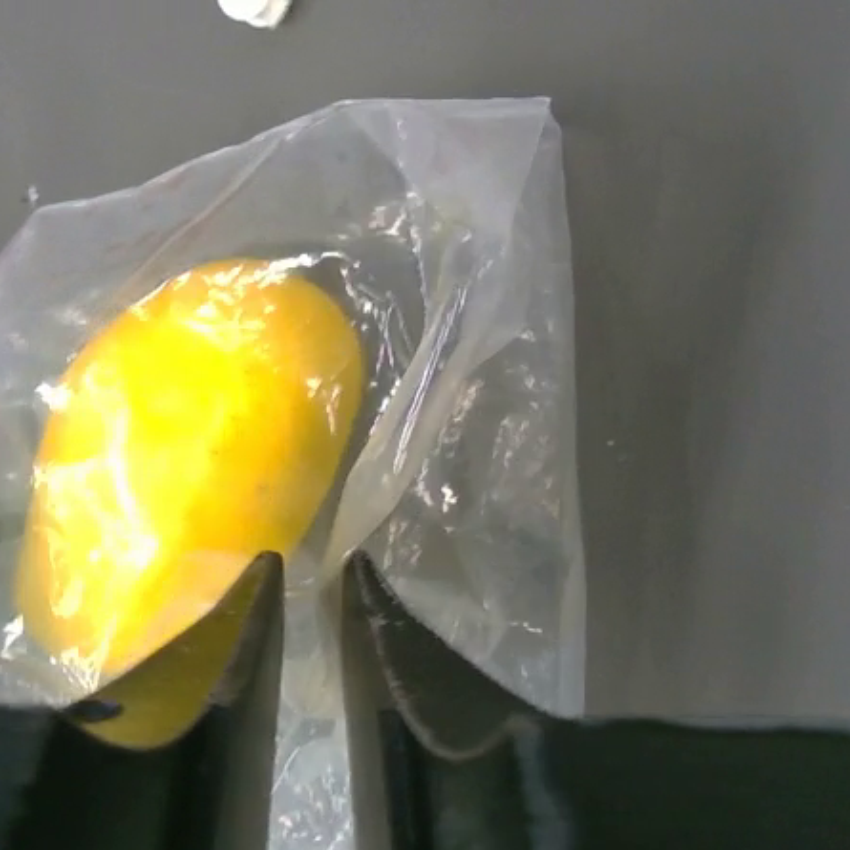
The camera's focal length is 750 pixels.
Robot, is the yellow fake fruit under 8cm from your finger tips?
Yes
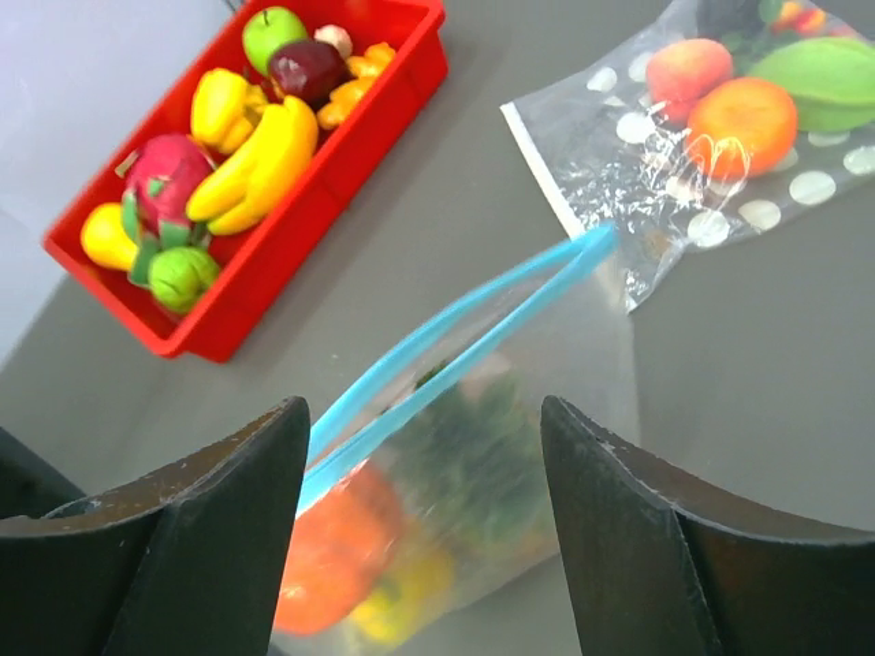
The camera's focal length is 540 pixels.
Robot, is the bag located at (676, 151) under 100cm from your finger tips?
Yes
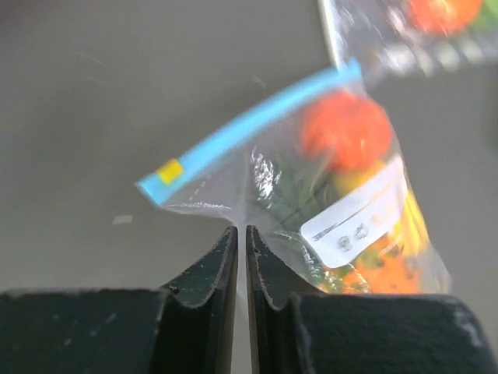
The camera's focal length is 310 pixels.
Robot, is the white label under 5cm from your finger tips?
No
